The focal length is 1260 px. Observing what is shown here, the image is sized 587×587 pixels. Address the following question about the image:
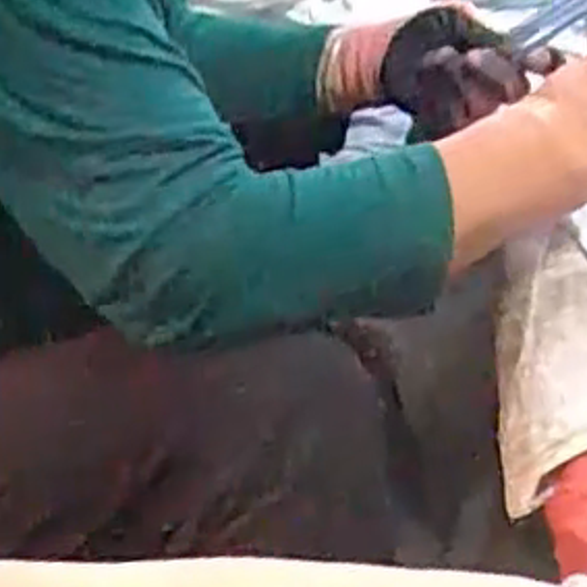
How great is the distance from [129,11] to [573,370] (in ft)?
0.94

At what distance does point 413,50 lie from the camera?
0.90 meters

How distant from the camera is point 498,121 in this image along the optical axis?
695 mm

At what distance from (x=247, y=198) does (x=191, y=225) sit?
3.3cm

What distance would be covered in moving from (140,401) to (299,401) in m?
0.10

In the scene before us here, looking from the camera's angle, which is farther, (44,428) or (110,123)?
(44,428)

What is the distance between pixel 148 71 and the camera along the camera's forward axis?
0.65 m

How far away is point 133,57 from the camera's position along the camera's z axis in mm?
646

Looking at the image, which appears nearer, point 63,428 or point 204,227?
point 204,227

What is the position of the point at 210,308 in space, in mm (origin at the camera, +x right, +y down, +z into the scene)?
(-44, 8, 678)

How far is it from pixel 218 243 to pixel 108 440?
175mm

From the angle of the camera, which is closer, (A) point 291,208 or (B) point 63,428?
(A) point 291,208

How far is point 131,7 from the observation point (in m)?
0.64

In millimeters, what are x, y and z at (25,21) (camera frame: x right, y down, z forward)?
(-130, -132, 631)

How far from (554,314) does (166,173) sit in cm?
22.7

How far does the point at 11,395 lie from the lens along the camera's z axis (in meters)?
0.73

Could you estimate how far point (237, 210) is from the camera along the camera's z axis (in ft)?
2.17

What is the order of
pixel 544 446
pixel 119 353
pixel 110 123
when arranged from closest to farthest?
pixel 544 446 → pixel 110 123 → pixel 119 353

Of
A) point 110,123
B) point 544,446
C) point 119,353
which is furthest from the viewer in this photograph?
point 119,353

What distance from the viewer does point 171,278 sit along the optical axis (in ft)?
2.19

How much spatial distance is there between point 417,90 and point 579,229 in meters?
0.20

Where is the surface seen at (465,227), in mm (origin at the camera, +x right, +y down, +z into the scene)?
(92, -36, 675)

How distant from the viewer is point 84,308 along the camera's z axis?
27.02 inches
